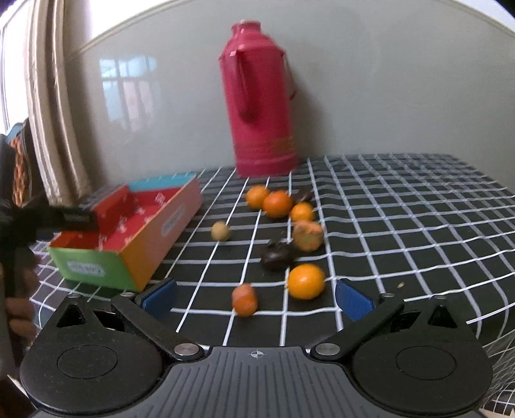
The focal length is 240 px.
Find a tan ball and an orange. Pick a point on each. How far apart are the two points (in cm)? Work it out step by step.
Tan ball: pixel (220, 231), depth ≈ 30.2 cm
Orange: pixel (306, 281), depth ≈ 19.3 cm
Gap in the image plane ≈ 9.5 cm
Depth gap = 30.2 − 19.3 = 10.9 cm
Straight-line distance = √(gap in the image plane² + depth gap²) = √(9.5² + 10.9²) = 14.5 cm
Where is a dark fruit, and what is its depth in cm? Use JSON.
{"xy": [277, 256], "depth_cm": 24.3}
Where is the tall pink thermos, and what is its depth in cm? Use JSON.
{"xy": [261, 103], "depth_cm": 43.6}
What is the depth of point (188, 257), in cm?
29.1
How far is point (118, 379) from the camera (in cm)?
4.0
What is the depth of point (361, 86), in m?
0.511
